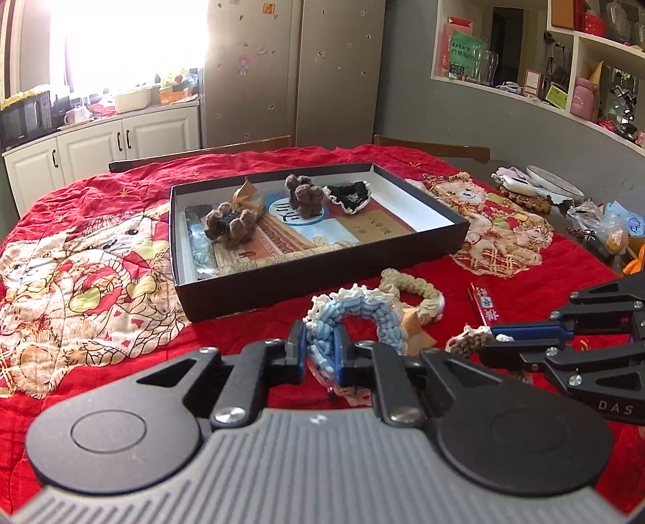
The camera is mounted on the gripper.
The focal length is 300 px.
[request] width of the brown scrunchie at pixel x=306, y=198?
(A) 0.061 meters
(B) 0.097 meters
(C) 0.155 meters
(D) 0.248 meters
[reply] (A) 0.061 meters
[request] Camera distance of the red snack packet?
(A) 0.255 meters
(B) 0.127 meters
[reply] (A) 0.255 meters
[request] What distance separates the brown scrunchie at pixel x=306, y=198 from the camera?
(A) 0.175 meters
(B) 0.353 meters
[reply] (B) 0.353 meters
